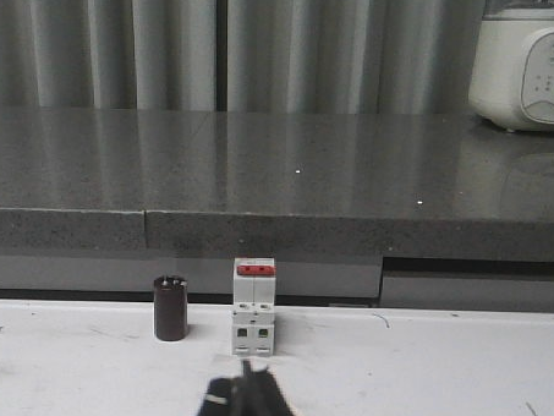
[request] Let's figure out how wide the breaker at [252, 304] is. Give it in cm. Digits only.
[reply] 3.4
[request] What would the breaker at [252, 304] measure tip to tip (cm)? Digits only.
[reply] 8.0
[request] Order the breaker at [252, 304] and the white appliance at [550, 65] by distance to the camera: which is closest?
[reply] breaker
